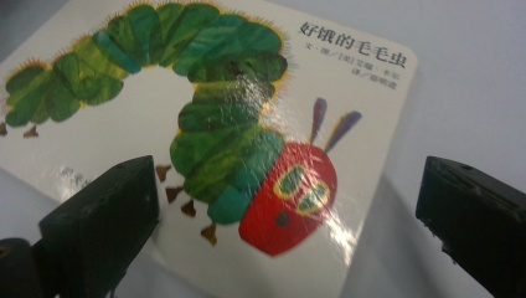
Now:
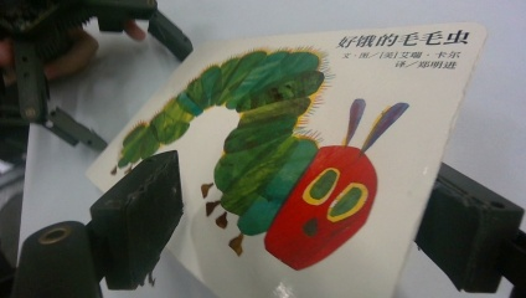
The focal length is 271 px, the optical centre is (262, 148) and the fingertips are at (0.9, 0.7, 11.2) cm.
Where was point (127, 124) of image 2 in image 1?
[8, 58]
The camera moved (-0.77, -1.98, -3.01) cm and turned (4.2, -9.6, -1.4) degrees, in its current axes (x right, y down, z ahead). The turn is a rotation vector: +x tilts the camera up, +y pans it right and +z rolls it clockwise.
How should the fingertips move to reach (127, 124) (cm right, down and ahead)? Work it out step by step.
Match in image 1: (8, 58)
Lens distortion: small
With the camera's turn undone = (8, 58) rotated by (-4.2, 9.6, 1.4) degrees = (88, 84)
Disparity in y = 84 - 124 = -40 px
Pixels from centre = 84 - 148 = -64 px
Depth = (focal length · move down - pixels from centre · move ahead) / disparity = (271 · (-1.98) - (-64) · (-3.01)) / (-40) = (-536.58 - 192.64) / (-40) = -729.22 / (-40) = 18.2 cm
Right of the camera = (x - centre x) · depth / focal length = (127 - 262) · 18.2 / 271 = -9.1 cm
Down from the camera = (y - centre y) · depth / focal length = (124 - 148) · 18.2 / 271 = -1.6 cm
Offset = (right, down, depth) - fingertips = (-9.1, -1.6, 18.2) - (0.9, 0.7, 11.2) = (-10.0, -2.3, 7.0) cm
Would the fingertips close on that exact spot? no
